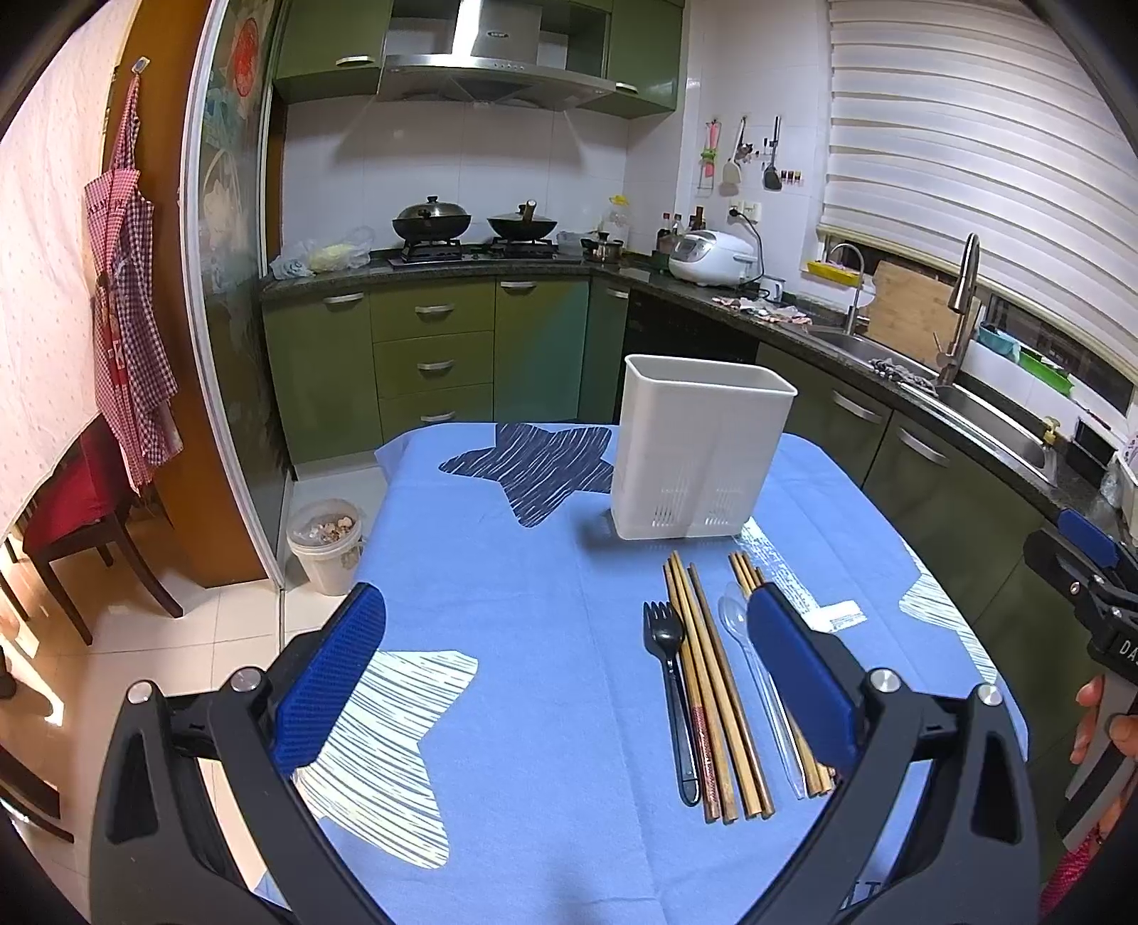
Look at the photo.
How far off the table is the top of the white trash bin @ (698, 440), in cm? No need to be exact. roughly 16 cm
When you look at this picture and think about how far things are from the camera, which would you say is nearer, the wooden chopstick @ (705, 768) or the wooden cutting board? the wooden chopstick
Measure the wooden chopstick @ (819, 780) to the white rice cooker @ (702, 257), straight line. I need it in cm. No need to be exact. roughly 155 cm
